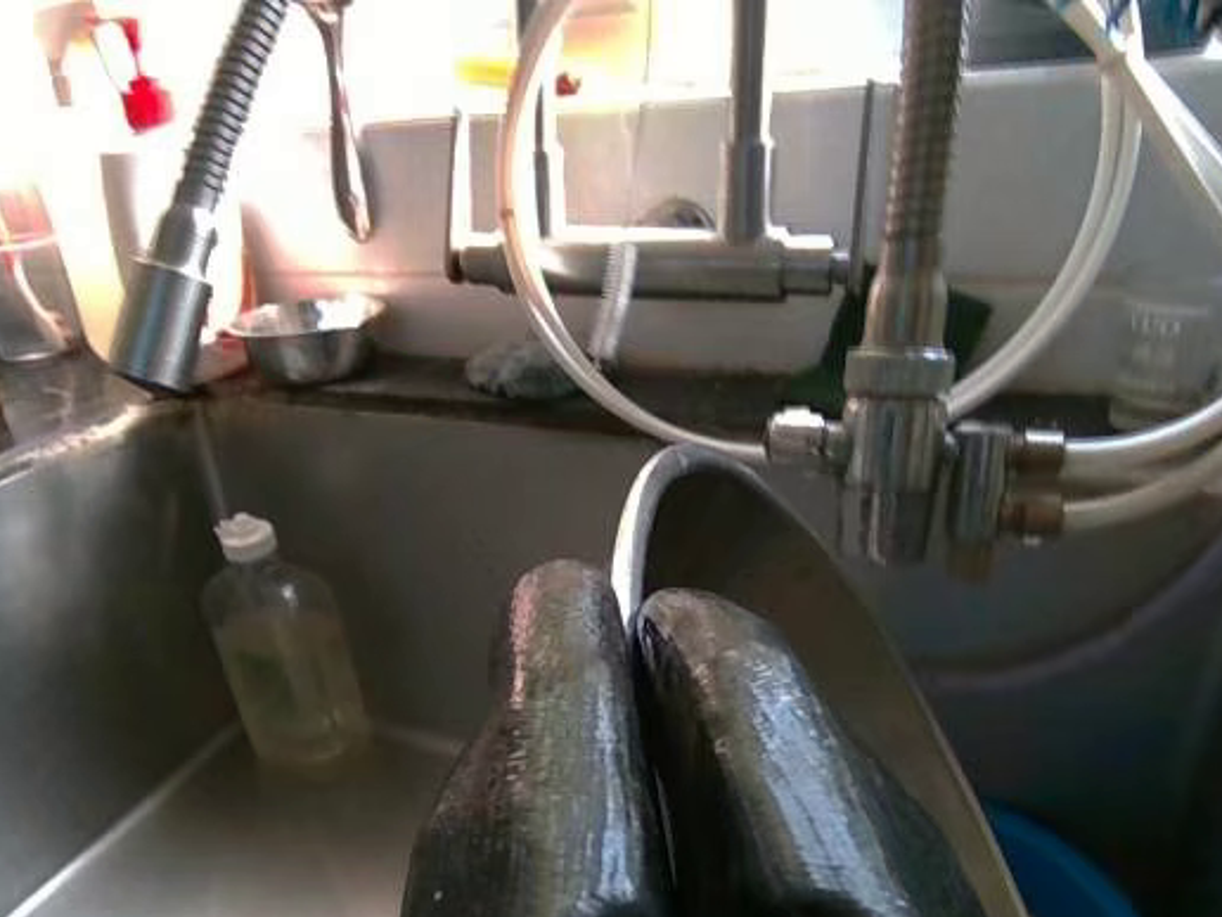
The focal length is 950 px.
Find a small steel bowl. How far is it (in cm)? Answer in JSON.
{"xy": [301, 342], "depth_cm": 50.1}
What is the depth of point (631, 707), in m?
0.073
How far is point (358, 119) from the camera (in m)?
0.503
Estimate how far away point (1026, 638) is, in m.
0.384
